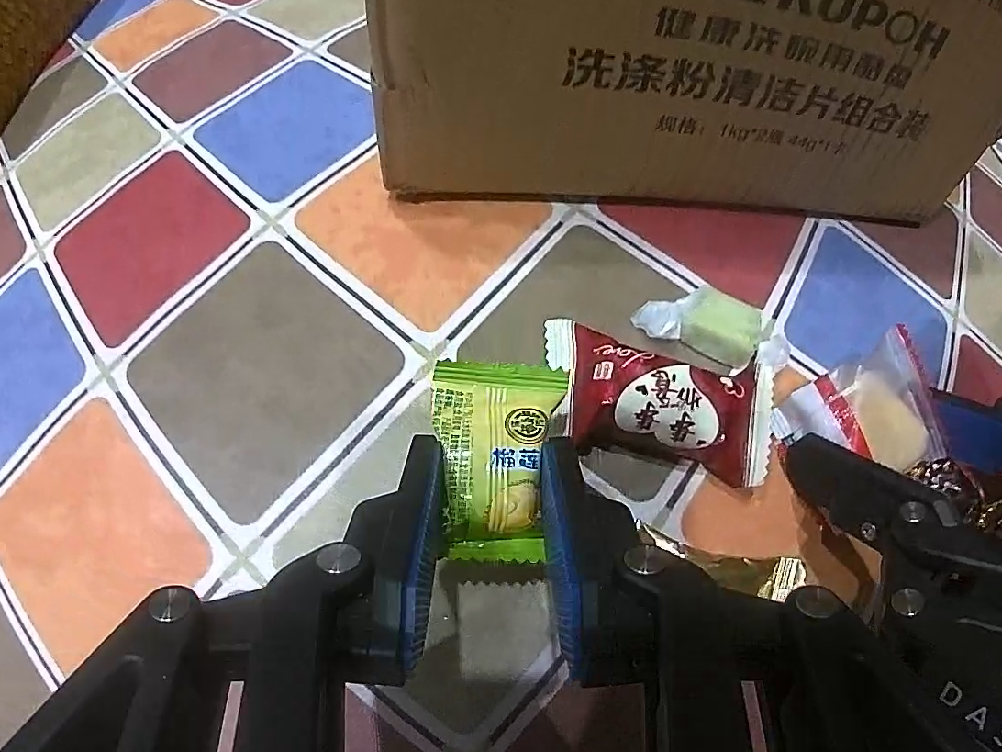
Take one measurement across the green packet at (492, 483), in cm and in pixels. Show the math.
Real size ~ 4.3 cm
Edges: (487, 560), (501, 365)
Size in pixels = sqrt((501 - 487)**2 + (560 - 365)**2) = 196 px
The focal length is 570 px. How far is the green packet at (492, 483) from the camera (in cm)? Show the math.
Distance = focal length * real size / size in pixels = 570 * 4.3 / 196 = 12.5 cm
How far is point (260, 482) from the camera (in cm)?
13.5
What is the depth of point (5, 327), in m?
0.153
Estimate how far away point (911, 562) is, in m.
0.079
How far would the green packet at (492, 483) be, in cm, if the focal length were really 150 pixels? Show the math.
Distance = focal length * real size / size in pixels = 150 * 4.3 / 196 = 3.3 cm
